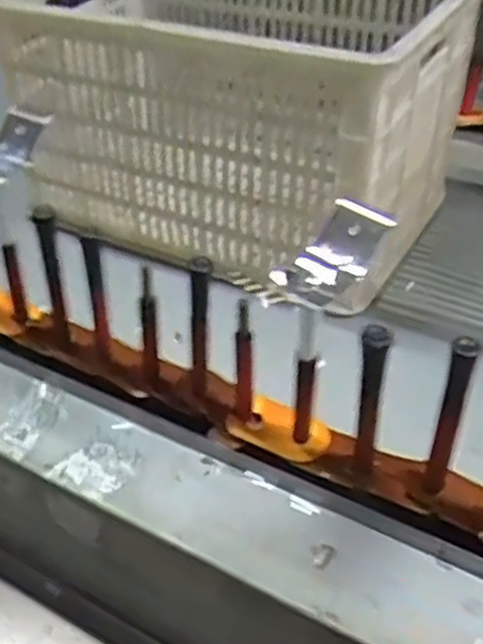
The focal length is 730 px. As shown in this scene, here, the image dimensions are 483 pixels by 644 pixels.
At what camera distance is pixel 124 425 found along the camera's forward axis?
626mm

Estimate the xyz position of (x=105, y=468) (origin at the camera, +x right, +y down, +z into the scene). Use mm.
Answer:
(-112, 121, 595)

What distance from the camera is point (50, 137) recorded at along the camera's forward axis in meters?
0.76

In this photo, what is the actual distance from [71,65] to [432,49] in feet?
1.09

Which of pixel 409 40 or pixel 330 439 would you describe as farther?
pixel 409 40

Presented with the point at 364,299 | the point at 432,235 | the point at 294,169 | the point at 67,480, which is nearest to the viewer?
the point at 67,480

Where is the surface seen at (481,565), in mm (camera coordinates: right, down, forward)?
(167, 171, 518)

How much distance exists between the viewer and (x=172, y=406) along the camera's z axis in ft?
2.05

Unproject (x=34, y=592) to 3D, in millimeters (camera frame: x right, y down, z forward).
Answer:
(-203, 266, 702)

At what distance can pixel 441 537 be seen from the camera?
530 millimetres

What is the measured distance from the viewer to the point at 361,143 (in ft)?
2.03

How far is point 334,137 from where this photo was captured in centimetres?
61.8

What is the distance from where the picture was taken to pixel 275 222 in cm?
70.0

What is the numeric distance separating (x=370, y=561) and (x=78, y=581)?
29.0 centimetres

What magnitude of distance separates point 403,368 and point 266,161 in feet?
0.77

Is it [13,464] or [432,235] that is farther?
[432,235]

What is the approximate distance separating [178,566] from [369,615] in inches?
5.83

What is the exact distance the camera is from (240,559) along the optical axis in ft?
1.74

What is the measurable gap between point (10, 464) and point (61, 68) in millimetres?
372

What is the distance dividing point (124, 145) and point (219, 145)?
0.10 metres

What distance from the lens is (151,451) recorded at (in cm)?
61.2

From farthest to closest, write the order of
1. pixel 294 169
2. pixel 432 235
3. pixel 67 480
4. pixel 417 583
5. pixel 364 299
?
pixel 432 235
pixel 364 299
pixel 294 169
pixel 67 480
pixel 417 583
